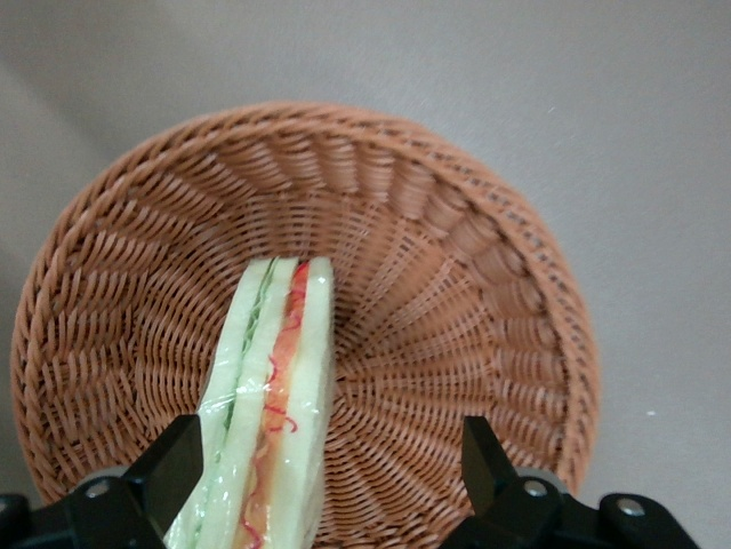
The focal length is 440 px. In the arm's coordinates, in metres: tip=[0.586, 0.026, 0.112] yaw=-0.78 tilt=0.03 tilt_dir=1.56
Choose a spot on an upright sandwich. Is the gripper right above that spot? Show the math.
Upright sandwich: pixel (280, 390)
Where the gripper would land: (350, 348)
Error right in the picture: about -0.025 m
Error up in the picture: about 0.002 m
Picture right, in the arm's axes = (cos(yaw), sin(yaw)) = (cos(-0.78), sin(-0.78)) = (0.711, -0.703)
Picture up, in the arm's axes = (-sin(yaw), cos(yaw)) = (0.703, 0.711)
Move = error right * picture right + error up * picture up = -0.025 * (0.711, -0.703) + 0.002 * (0.703, 0.711) = (-0.016, 0.019) m
New position = tip + move = (0.586, 0.026) + (-0.016, 0.019) = (0.570, 0.045) m
Distance to move = sqrt((-0.016)^2 + 0.019^2) = 0.025 m
Lined up (within 0.02 m)? 0.025 >= 0.02, so no
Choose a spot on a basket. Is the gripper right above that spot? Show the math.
Basket: pixel (457, 229)
Where the gripper would land: (350, 348)
Error right in the picture: about 0.058 m
Error up in the picture: about 0.068 m
Picture right, in the arm's axes = (cos(yaw), sin(yaw)) = (cos(-0.78), sin(-0.78)) = (0.711, -0.703)
Picture up, in the arm's axes = (-sin(yaw), cos(yaw)) = (0.703, 0.711)
Move = error right * picture right + error up * picture up = 0.058 * (0.711, -0.703) + 0.068 * (0.703, 0.711) = (0.089, 0.008) m
New position = tip + move = (0.586, 0.026) + (0.089, 0.008) = (0.675, 0.034) m
Distance to move = sqrt(0.089^2 + 0.008^2) = 0.089 m
Lined up (within 0.02 m)? 0.089 >= 0.02, so no
